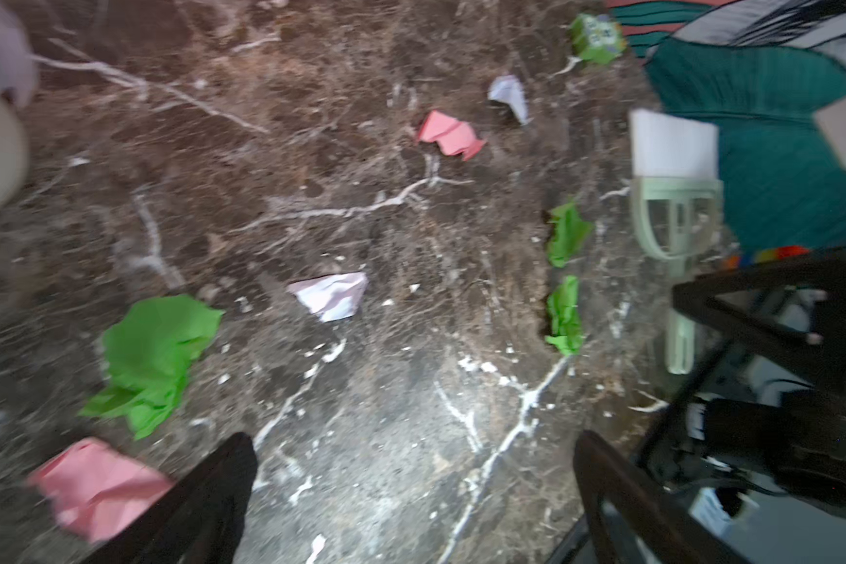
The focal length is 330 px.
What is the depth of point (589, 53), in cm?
42.5
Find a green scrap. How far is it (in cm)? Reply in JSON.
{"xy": [165, 330], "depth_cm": 21.5}
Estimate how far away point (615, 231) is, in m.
0.395
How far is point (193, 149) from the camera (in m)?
0.257
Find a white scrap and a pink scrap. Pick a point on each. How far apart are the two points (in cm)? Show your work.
White scrap: at (505, 91), depth: about 35.9 cm
Pink scrap: at (444, 129), depth: about 33.7 cm
Gap in the image plane: about 8.5 cm
Depth gap = 35.9 - 33.7 = 2.2 cm
Straight-line distance = sqrt(gap in the image plane^2 + depth gap^2) = sqrt(8.5^2 + 2.2^2) = 8.8 cm
